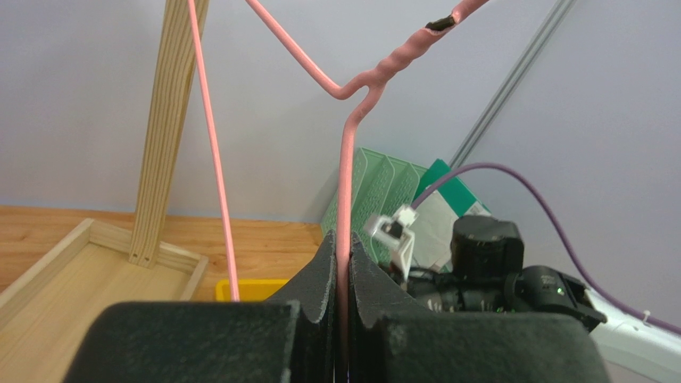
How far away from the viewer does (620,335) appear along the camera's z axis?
34.5 cm

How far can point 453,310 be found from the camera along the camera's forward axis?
0.356 meters

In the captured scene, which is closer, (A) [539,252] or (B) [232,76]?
(B) [232,76]

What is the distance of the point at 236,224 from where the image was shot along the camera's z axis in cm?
88.1

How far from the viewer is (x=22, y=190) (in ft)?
2.167

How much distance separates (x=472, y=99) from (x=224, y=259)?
78.9 cm

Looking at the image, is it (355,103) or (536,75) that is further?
(536,75)

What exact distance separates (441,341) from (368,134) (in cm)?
90.0

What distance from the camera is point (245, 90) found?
716 mm

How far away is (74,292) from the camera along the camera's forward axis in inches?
22.58

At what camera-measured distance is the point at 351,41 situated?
2.432 feet

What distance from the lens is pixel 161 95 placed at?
490 mm

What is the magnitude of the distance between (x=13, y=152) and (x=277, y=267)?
0.544 m

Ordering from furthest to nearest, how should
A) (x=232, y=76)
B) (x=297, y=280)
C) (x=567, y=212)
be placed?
1. (x=567, y=212)
2. (x=232, y=76)
3. (x=297, y=280)

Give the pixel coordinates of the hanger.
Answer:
(346, 160)

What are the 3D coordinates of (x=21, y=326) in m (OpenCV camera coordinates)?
(-0.477, 0.194, 0.504)

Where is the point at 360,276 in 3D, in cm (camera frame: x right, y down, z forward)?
(0.4, 2.2, 9.5)

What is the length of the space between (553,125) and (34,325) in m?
1.139
